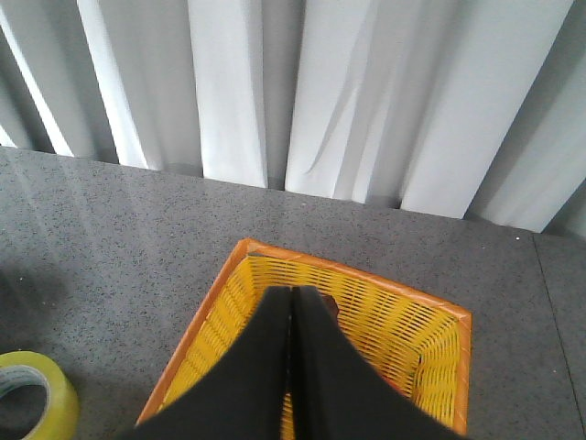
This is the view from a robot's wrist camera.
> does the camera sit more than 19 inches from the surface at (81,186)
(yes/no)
Yes
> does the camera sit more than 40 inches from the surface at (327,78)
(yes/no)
No
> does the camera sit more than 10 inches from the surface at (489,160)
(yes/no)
Yes
